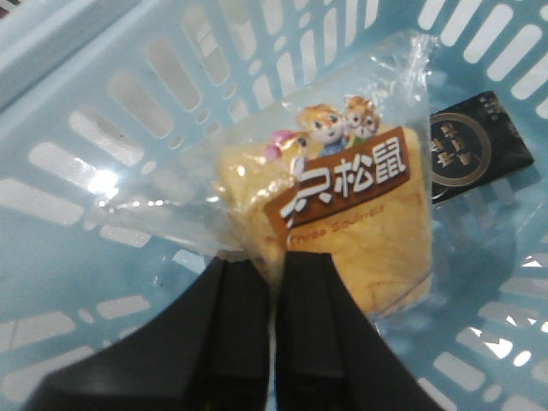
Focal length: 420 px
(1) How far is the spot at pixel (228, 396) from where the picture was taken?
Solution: Roughly 7.3 centimetres.
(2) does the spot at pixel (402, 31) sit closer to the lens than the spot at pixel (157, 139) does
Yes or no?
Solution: No.
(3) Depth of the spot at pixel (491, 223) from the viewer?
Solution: Roughly 27.3 centimetres.
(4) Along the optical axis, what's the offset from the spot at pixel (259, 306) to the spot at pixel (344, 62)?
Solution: Roughly 21.6 centimetres.
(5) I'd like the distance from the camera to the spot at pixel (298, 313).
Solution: Roughly 8.6 centimetres.
